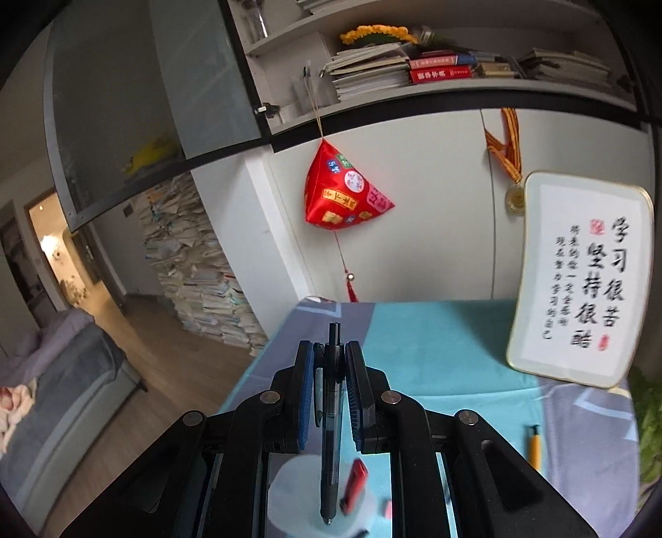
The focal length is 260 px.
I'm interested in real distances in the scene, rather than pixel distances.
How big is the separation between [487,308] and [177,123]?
0.936 meters

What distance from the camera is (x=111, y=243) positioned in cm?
227.0

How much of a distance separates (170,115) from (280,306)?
74.6cm

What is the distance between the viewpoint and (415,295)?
25.70 inches

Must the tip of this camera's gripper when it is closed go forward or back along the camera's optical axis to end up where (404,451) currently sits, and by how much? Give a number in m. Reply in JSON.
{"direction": "back", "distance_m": 0.075}

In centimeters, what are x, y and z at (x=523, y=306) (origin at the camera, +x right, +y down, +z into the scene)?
(22.7, 2.7, 23.4)

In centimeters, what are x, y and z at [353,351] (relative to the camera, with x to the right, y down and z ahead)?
(1.1, 3.1, 11.1)

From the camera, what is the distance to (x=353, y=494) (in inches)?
5.12

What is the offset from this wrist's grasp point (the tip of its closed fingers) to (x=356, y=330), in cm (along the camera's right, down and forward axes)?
(4.4, 4.0, 28.2)

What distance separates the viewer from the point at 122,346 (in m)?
1.646

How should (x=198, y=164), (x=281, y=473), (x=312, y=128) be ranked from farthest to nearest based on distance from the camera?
1. (x=312, y=128)
2. (x=198, y=164)
3. (x=281, y=473)

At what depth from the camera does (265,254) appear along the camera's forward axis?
70.7 cm

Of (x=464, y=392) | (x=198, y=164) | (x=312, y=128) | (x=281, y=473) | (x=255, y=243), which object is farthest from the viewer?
(x=255, y=243)

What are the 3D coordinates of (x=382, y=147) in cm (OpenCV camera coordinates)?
(11.3, -28.5, 47.5)

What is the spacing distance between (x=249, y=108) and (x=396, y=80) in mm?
363

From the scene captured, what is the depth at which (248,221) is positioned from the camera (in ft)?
2.169

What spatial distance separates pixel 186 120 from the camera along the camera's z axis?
1.837 feet

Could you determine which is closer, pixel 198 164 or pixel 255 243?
pixel 198 164

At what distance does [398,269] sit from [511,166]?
37.4cm

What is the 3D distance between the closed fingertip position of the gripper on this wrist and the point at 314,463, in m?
0.106

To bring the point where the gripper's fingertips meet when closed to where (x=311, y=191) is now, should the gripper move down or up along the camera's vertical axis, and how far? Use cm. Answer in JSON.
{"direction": "up", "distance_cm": 21.1}

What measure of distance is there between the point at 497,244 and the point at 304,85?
608 millimetres

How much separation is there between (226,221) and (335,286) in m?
0.379

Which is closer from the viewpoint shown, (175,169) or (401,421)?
(401,421)

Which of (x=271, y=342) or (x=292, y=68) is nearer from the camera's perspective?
(x=271, y=342)

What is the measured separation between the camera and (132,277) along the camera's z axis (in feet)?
7.975

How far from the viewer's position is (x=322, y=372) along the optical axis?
120 millimetres
